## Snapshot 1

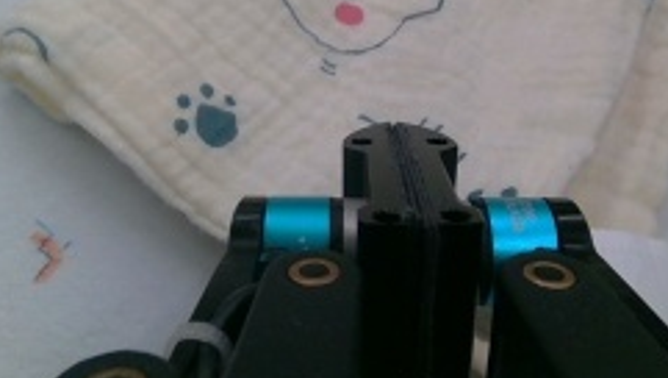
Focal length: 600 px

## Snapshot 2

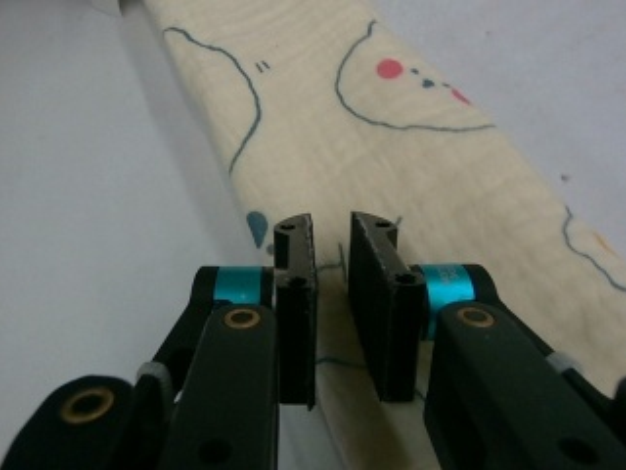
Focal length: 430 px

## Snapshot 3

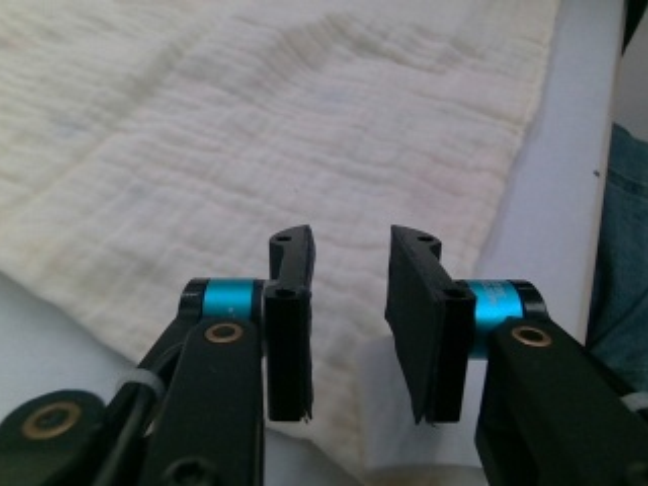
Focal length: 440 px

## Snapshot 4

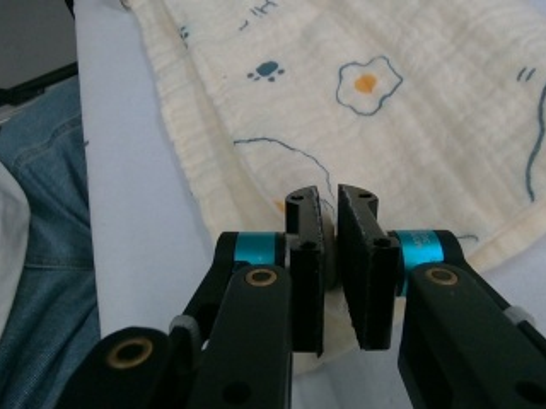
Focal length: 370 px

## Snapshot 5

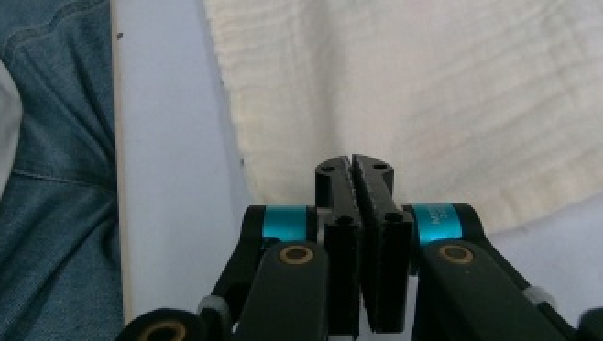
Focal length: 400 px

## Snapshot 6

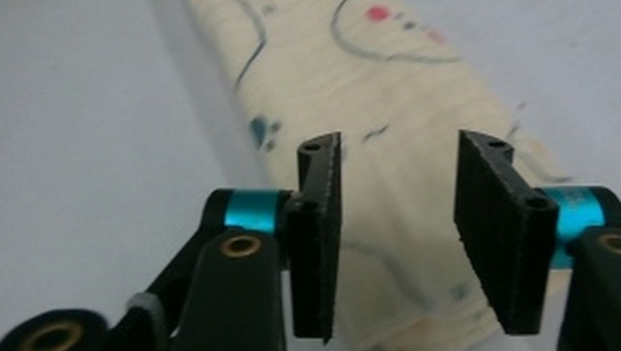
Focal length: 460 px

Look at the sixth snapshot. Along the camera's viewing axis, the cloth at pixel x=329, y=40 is 17.2 cm out.
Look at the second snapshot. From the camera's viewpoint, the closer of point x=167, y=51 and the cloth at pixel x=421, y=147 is the cloth at pixel x=421, y=147.
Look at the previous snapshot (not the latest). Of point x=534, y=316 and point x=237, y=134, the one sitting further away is point x=237, y=134.
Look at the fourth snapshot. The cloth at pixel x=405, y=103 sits 15.0 cm from the camera.
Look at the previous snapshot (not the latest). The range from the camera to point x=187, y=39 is 15.6 cm.
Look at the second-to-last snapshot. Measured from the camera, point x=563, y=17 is 13.7 cm away.
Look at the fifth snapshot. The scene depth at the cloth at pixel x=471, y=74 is 13.1 cm.
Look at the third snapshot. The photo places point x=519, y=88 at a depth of 20.5 cm.
